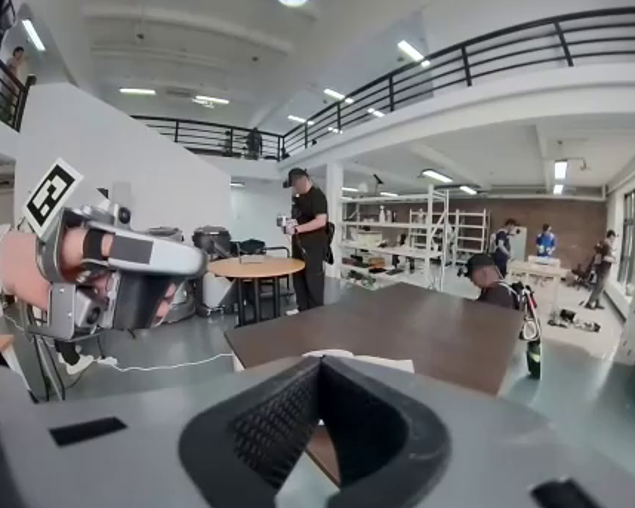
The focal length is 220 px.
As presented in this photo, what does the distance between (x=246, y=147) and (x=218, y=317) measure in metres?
5.23

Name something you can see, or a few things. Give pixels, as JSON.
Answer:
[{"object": "book", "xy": [394, 363]}]

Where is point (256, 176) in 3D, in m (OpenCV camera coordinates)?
(-1.642, -2.076, 5.748)

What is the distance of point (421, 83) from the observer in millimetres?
2650

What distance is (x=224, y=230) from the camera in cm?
335.3

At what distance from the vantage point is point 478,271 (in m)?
1.46

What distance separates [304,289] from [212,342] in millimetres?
1176

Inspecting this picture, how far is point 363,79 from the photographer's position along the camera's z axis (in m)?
5.32

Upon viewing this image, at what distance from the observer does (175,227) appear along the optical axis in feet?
11.74

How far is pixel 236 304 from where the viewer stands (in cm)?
279.9

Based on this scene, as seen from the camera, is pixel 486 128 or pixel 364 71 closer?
pixel 486 128

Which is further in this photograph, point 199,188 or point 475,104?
point 199,188

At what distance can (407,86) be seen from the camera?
2853mm

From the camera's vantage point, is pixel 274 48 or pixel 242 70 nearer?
pixel 274 48

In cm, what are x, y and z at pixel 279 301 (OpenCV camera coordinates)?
(-43.7, 53.8, 249.4)

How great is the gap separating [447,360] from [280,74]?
7.57 meters

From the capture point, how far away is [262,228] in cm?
691.6

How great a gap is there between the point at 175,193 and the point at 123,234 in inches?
166.27
